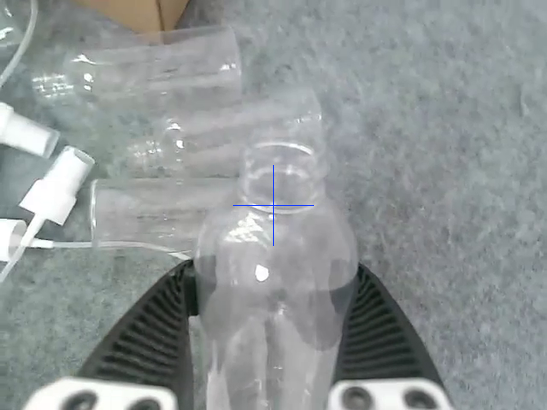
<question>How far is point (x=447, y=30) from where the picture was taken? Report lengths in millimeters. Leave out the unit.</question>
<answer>305</answer>
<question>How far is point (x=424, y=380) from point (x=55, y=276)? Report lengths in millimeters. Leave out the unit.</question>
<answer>220</answer>
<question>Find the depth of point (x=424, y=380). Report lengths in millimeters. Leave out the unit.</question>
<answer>81</answer>
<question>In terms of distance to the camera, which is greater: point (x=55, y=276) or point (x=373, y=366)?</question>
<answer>point (x=55, y=276)</answer>
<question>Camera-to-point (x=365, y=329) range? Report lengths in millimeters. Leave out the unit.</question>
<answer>101</answer>
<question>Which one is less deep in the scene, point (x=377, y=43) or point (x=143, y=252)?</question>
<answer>point (x=143, y=252)</answer>
